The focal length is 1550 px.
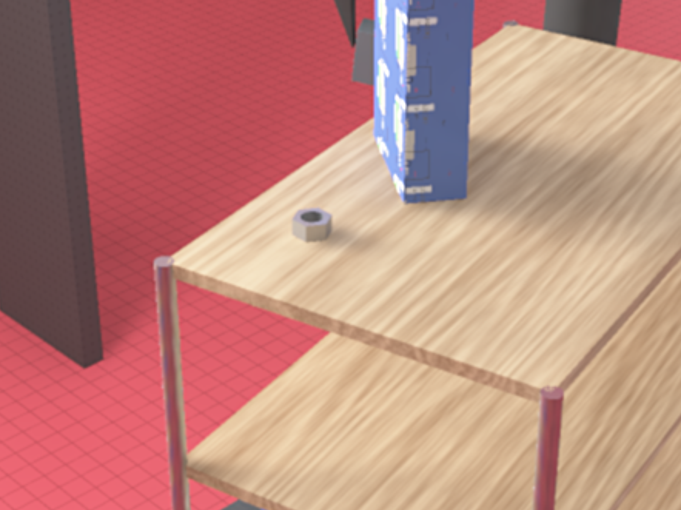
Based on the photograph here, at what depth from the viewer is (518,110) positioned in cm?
98.4

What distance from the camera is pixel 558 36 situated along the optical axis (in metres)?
1.09

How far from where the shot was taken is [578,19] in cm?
115.0

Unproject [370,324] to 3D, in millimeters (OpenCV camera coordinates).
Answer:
(15, 34, 766)

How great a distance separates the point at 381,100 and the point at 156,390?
204.3 centimetres

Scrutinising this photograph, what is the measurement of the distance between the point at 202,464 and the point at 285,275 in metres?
0.14

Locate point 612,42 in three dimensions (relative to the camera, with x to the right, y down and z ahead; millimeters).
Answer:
(206, -161, 1171)

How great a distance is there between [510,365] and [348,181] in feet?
0.67

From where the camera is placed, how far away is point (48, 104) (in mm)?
2698

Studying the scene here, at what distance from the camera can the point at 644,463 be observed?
88.4 centimetres

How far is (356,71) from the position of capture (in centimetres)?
178.1

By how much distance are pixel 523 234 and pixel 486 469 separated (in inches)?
5.43

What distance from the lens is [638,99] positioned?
1.00 metres

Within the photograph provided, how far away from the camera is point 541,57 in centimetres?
105.8

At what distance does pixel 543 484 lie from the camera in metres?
0.73

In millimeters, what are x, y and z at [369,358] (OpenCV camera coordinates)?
(18, 65, 977)
